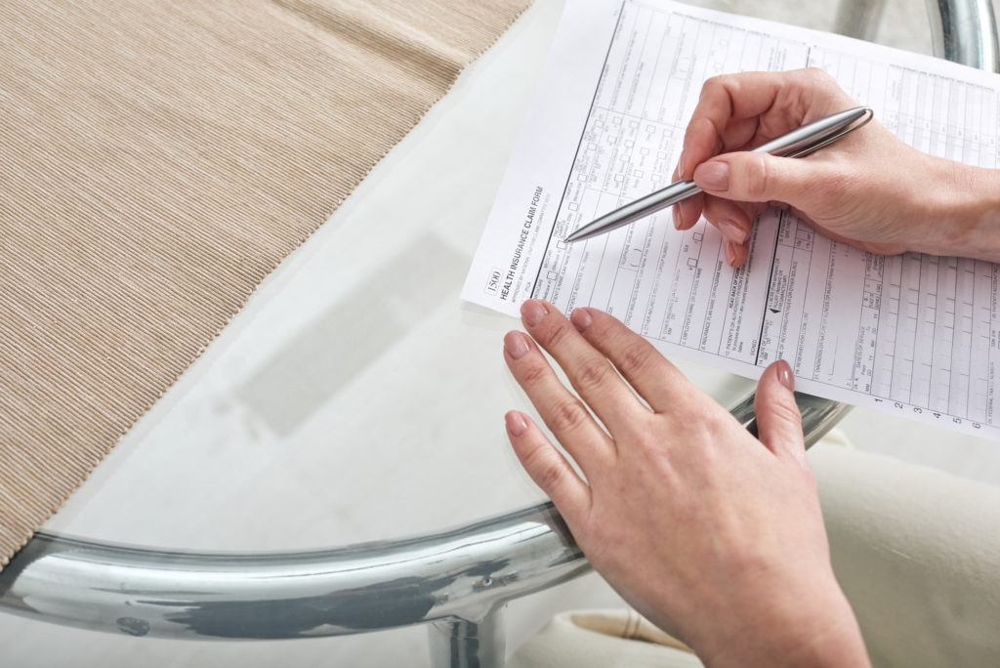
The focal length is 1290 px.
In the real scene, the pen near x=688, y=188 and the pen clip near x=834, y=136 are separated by 6 cm, point to point.
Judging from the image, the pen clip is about 4 cm long.
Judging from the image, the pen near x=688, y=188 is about 13 cm long.
